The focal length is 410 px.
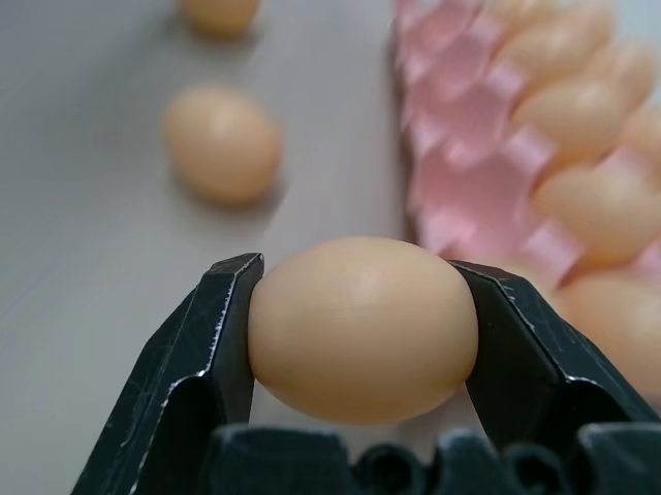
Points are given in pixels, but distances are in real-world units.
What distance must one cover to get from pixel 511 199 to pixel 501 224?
0.48 inches

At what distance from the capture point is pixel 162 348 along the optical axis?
0.207 feet

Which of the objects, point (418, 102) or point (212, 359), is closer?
point (212, 359)

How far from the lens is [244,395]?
73 mm

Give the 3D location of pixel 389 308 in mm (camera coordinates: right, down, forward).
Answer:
(12, 11, 73)

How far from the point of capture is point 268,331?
0.075m

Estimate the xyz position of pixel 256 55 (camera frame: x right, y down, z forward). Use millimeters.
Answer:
(-37, -105, 224)

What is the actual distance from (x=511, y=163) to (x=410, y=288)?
0.119m

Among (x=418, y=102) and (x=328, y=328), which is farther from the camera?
(x=418, y=102)

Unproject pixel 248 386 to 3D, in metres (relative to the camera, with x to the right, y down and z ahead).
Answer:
(-0.014, 0.027, 0.077)

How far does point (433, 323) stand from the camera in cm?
7.4

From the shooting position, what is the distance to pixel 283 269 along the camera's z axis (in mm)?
83

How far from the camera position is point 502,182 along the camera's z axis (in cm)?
16.4

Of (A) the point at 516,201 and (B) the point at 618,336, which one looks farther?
(A) the point at 516,201

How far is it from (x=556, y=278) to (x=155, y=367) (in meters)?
0.135

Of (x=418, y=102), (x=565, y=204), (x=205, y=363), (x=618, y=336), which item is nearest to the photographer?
(x=205, y=363)

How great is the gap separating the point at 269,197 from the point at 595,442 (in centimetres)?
13.8

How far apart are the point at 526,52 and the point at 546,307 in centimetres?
17.8

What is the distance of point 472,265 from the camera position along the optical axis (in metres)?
0.091

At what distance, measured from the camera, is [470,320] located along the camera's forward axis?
78 mm

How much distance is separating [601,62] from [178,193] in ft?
0.719

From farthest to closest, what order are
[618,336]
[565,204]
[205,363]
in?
1. [565,204]
2. [618,336]
3. [205,363]

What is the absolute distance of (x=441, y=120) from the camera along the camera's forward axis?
0.190 m
